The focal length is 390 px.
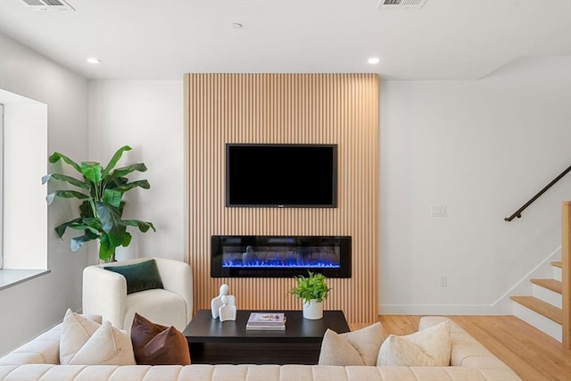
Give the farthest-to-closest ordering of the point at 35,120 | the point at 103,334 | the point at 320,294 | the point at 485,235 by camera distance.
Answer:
the point at 485,235
the point at 35,120
the point at 320,294
the point at 103,334

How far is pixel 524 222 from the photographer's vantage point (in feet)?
14.1

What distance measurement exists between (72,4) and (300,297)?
8.55ft

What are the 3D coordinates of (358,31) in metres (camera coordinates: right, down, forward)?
(0.57, -1.23, 3.01)

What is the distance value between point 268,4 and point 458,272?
3426 mm

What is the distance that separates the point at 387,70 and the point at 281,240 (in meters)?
2.07

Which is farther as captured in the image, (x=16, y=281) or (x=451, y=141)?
(x=451, y=141)

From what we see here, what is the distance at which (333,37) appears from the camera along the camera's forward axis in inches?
123

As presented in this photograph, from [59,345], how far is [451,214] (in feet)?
12.7

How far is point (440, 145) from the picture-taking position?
4.30 metres

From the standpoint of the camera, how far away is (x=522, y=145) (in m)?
4.29

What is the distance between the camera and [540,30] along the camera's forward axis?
9.84 feet

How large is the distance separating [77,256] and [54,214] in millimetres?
629

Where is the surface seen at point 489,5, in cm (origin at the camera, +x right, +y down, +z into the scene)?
(136, -123, 258)

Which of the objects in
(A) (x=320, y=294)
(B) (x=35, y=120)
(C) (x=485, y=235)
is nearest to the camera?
(A) (x=320, y=294)

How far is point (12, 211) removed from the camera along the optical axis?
3662 mm

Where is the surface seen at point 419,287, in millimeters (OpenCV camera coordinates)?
(1493, 1081, 4309)

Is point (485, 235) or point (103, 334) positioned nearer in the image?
point (103, 334)

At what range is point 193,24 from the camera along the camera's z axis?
289cm

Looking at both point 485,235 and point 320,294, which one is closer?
point 320,294

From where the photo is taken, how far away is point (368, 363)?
1503mm

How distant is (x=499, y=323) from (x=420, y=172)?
176cm

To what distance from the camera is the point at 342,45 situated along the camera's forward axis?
10.8ft
